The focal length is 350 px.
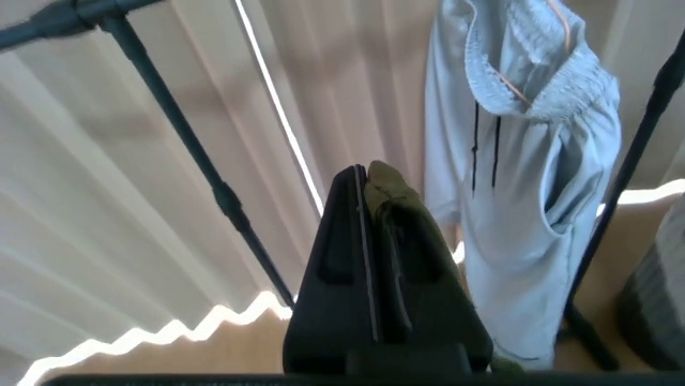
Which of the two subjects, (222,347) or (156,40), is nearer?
(156,40)

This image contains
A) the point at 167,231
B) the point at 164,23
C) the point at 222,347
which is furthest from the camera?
the point at 222,347

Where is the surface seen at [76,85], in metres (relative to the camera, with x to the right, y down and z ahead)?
(-0.453, -0.182, 0.599)

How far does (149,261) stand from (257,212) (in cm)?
35.6

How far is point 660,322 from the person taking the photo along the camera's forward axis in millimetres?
811

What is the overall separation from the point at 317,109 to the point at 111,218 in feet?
1.822

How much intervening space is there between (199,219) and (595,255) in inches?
47.14

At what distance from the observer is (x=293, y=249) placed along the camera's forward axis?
101.1 centimetres

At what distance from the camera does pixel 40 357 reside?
1278 millimetres

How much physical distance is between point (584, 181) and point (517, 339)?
44.9cm

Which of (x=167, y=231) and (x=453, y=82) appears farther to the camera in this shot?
(x=167, y=231)

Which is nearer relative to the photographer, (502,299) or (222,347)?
(502,299)

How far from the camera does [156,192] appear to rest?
31.01 inches

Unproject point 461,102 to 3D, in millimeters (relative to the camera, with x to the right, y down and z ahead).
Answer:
(226, -165, 647)

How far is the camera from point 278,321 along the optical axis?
121.9cm

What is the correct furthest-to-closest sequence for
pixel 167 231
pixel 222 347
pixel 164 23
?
pixel 222 347 > pixel 167 231 > pixel 164 23

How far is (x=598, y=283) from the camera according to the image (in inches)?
41.61

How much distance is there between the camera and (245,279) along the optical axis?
110.4cm

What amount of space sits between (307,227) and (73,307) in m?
0.788

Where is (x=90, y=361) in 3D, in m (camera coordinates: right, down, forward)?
(-0.928, 0.636, 1.291)

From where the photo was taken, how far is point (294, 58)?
2.066 feet

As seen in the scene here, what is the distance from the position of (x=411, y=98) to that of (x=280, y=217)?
43.7cm

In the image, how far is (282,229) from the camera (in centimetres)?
94.2
